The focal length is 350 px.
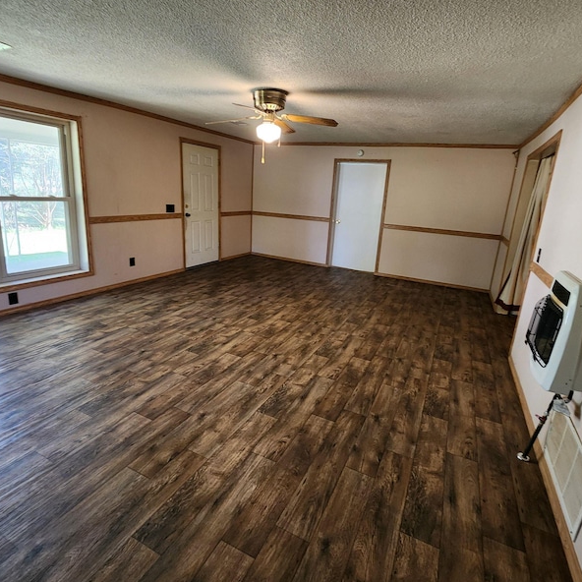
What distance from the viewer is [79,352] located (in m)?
2.93

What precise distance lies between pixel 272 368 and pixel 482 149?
477 centimetres

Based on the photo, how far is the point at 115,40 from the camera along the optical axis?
225cm

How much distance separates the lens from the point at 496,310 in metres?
4.63

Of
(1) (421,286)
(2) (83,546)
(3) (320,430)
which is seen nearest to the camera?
(2) (83,546)

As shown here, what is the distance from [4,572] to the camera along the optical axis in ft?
4.27

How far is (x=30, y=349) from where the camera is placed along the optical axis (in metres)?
2.93

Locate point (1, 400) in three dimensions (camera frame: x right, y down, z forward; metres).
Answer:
(-1.89, 0.71, 2.26)

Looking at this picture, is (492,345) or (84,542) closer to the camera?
(84,542)

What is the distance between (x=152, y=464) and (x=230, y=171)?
221 inches

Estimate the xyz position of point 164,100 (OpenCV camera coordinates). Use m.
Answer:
(-1.42, -2.15, 3.87)

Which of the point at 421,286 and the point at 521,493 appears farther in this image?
the point at 421,286

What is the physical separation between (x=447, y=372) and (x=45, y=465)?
2.87 metres

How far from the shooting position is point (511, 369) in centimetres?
310

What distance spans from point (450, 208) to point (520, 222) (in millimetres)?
1344

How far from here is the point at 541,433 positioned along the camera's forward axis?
213 cm

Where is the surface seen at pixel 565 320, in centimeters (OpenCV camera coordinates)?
(128, 14, 165)

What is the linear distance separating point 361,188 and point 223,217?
8.48 ft

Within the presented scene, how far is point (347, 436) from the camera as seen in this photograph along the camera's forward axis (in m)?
2.15

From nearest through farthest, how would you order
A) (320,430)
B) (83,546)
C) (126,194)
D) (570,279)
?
1. (83,546)
2. (570,279)
3. (320,430)
4. (126,194)

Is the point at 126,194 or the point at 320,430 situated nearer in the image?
the point at 320,430

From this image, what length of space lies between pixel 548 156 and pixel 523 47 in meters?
2.25

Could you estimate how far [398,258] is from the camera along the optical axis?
617 cm
